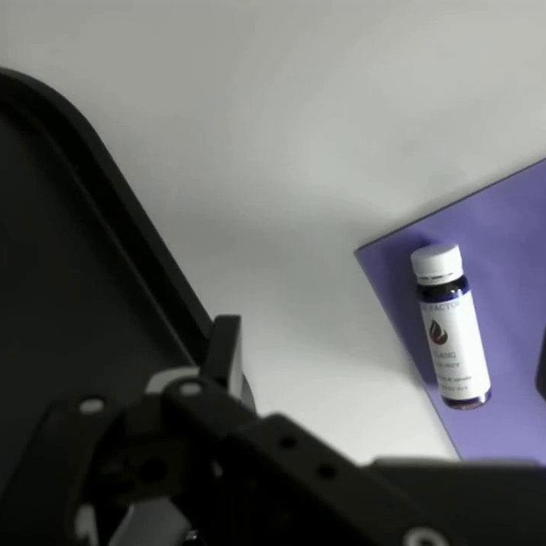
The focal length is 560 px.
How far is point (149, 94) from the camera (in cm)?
27.0
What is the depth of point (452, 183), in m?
0.255
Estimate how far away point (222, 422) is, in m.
0.101
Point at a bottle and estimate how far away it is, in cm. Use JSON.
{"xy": [454, 333], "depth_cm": 24.8}
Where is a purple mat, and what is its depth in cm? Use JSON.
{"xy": [529, 228], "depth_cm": 25.4}
